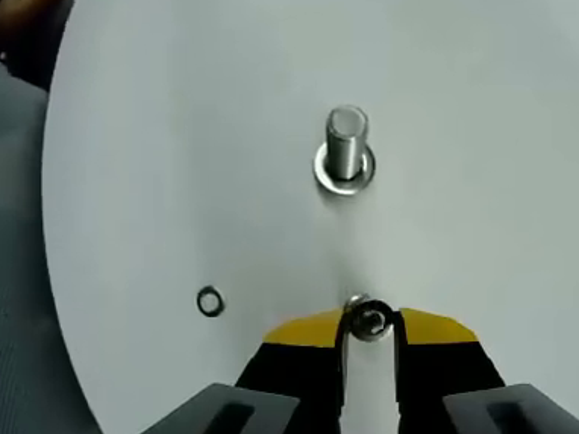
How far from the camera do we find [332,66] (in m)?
0.216

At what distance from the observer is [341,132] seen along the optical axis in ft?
0.436

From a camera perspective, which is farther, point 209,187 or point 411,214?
point 209,187

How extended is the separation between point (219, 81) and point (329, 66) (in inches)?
3.35

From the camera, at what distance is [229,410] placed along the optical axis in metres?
0.058

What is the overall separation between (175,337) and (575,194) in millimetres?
300

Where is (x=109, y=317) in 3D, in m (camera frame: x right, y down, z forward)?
(-0.132, 0.075, 0.197)

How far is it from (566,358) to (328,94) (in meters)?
0.260

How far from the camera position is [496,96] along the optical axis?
194mm

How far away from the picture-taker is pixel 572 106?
18.2 centimetres

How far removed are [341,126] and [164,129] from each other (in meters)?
0.149

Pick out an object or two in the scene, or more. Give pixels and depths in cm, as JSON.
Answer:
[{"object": "white table", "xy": [532, 111], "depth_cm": 18.7}, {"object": "stud", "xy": [346, 144], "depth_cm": 13.9}, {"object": "loose washer", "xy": [211, 301], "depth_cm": 19.1}]

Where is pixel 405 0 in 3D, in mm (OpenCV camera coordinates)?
(96, -192, 224)

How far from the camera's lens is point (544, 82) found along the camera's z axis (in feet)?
0.625

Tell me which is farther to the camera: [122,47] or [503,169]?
[122,47]

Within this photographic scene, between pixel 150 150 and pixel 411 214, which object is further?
pixel 150 150

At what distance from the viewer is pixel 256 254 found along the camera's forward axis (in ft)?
0.634

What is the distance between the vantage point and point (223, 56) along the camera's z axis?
23.0 centimetres
